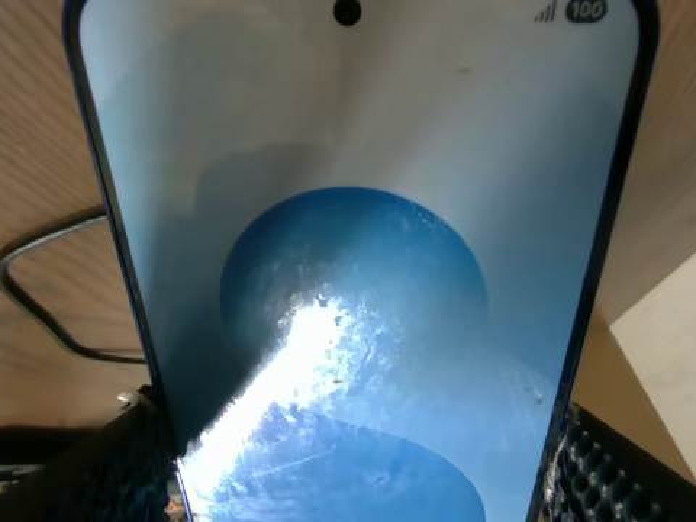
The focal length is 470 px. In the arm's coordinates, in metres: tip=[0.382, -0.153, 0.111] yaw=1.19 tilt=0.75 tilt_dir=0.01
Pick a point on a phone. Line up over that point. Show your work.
Phone: at (361, 151)
Where the gripper would land: (358, 427)
Gap right in the image ≈ 0.011 m
Gap up in the image ≈ 0.046 m
Image right, in the arm's axes = (cos(yaw), sin(yaw)) = (cos(1.19), sin(1.19)) = (0.372, 0.928)
Image up, in the arm's axes = (-sin(yaw), cos(yaw)) = (-0.928, 0.372)
Move = gap right × image right + gap up × image up = 0.011 × (0.372, 0.928) + 0.046 × (-0.928, 0.372) = (-0.039, 0.027) m
Target = tip + move = (0.382, -0.153) + (-0.039, 0.027) = (0.343, -0.126) m
Length of the move = √((-0.039)² + 0.027²) = 0.047 m
Already lined up (within 0.02 m)? 0.047 ≥ 0.02, so no
